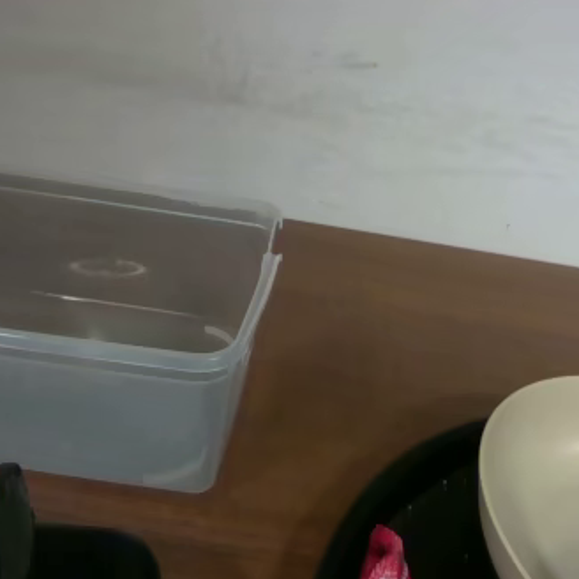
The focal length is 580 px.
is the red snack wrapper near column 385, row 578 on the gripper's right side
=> Yes
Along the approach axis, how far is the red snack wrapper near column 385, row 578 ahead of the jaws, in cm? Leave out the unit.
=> 9.0
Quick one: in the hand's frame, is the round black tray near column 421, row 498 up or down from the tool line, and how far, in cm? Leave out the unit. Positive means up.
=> -16.6
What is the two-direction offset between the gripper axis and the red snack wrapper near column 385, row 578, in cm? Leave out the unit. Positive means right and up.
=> (3.0, -14.1)
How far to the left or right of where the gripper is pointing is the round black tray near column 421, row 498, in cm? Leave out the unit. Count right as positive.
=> 5.8
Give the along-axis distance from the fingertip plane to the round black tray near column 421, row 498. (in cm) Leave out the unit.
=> 15.7
